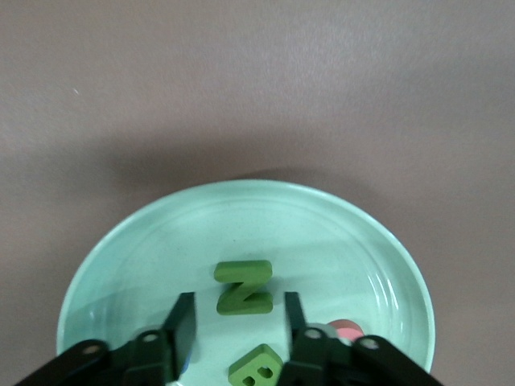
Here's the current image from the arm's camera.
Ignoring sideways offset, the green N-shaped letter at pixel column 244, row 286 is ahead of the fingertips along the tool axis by 0.9cm.
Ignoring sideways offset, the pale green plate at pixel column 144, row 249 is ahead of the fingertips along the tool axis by 0.7cm.
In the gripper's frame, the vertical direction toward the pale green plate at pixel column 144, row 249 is up.
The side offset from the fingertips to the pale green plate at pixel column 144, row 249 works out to 5.1cm left.
